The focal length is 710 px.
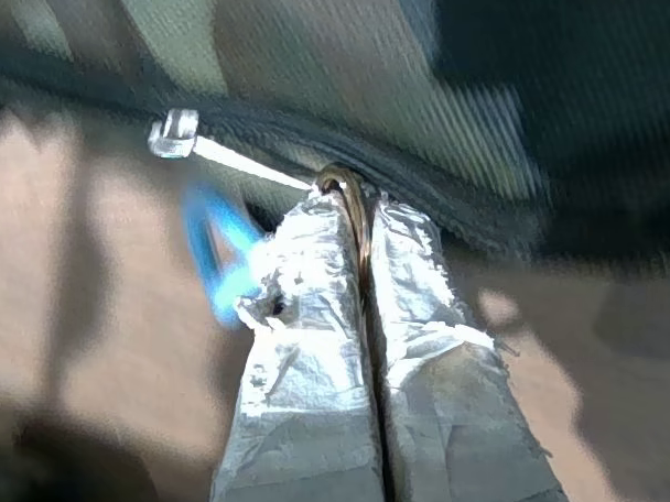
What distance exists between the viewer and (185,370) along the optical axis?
1.167ft

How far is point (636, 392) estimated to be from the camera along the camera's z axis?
0.31 metres

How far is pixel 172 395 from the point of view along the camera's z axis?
363 millimetres

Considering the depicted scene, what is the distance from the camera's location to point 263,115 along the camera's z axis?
0.12 metres

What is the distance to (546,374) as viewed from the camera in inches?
12.42

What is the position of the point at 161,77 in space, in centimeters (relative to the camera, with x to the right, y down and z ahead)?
(-3.1, -3.1, 12.6)

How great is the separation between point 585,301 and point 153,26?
0.757 ft

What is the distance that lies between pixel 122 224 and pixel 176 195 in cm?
3.3

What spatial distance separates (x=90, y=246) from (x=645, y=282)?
0.25 m

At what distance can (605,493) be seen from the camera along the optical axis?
33.0 centimetres

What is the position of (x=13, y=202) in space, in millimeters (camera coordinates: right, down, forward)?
(-159, -24, 343)

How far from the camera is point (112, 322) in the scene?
1.164 ft

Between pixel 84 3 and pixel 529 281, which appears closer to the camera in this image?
pixel 84 3

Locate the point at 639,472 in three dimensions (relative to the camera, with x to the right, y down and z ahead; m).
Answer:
(0.135, 0.099, 0.322)

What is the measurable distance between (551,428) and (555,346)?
4.2 centimetres

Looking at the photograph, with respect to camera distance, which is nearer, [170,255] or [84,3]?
[84,3]

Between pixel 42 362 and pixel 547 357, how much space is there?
257mm

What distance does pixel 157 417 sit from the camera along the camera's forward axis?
1.214 ft

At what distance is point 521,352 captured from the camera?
1.032ft

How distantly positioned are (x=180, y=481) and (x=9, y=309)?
0.13 metres
